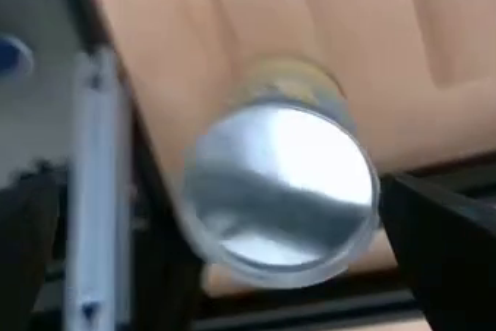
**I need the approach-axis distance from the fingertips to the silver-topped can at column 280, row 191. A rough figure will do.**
approx. 4 centimetres

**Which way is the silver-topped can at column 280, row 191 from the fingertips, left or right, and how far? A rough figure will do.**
right 2 centimetres

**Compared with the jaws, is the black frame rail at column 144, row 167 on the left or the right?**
left

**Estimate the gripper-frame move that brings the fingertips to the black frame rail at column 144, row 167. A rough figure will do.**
left 3 centimetres / down 7 centimetres / forward 15 centimetres

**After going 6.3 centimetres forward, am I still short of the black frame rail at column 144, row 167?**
yep

